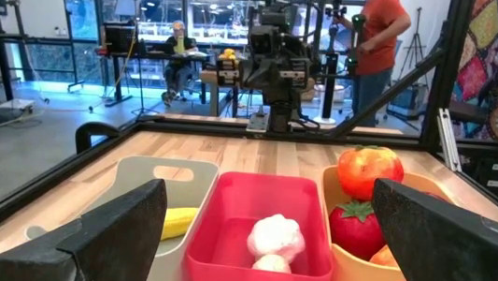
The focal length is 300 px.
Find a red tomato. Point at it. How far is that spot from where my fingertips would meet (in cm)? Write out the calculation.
Where the fingertips would meet: pixel (270, 194), depth ≈ 11.0 cm
Red tomato: pixel (368, 163), depth ≈ 34.1 cm
Ahead = object depth − fingertip depth = 34.1 − 11.0 = 23.1 cm
Right of the fingertips ≈ 13.2 cm
Down from the fingertips ≈ 0.5 cm
Total distance = √(ahead² + right² + down²) = √(23.1² + 13.2² + 0.5²) = 26.6 cm
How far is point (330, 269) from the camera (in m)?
0.25
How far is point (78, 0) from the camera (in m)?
3.81
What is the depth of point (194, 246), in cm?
27.9
